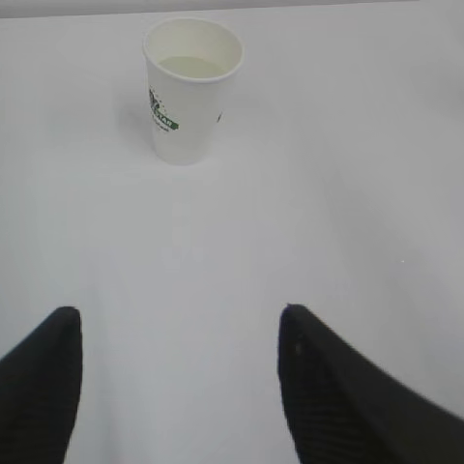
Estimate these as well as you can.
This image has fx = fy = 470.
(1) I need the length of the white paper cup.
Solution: 4.9 inches
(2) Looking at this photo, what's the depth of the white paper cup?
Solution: 15.1 inches
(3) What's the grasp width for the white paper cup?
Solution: 2.8 inches
